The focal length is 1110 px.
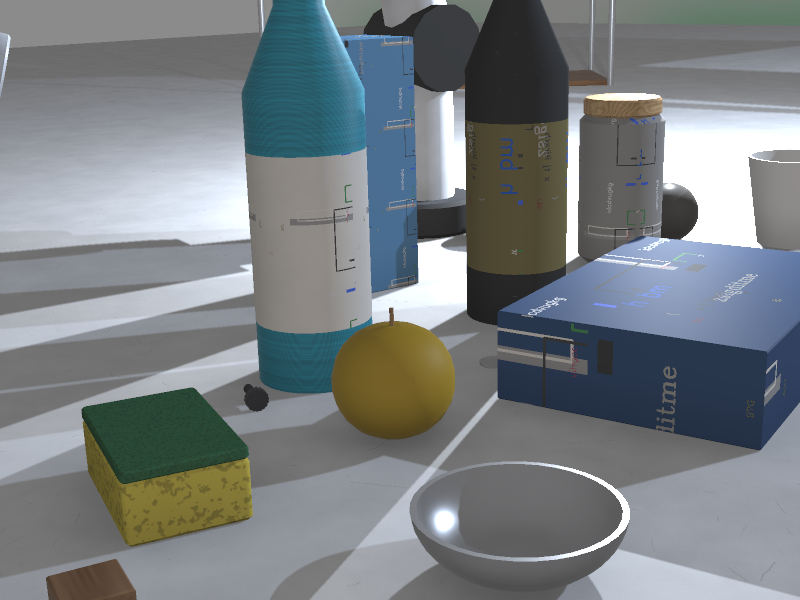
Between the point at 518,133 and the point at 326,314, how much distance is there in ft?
0.675

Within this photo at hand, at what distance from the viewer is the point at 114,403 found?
23.25 inches

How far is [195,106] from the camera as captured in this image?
94.81 inches

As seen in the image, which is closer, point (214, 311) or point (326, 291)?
point (326, 291)

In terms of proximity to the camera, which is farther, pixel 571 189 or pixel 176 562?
pixel 571 189

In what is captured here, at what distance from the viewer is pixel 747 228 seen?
44.32 inches

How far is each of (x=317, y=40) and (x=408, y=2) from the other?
43.4 cm

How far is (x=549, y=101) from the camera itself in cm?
78.9

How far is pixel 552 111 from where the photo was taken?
2.601 feet

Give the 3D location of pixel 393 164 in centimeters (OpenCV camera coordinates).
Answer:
(-0.5, -11.1, 91.3)

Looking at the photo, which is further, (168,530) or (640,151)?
(640,151)

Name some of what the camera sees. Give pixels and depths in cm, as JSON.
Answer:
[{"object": "bolt", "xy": [255, 398], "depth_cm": 67.5}, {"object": "box", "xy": [663, 340], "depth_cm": 61.8}]

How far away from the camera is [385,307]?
887 mm

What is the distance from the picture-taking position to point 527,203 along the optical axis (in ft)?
2.637

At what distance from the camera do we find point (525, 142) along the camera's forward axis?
791mm

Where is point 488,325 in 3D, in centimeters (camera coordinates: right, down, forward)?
(6.6, 1.9, 83.4)

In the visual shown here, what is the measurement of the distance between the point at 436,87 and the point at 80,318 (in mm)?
416

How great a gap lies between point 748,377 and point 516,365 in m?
0.140
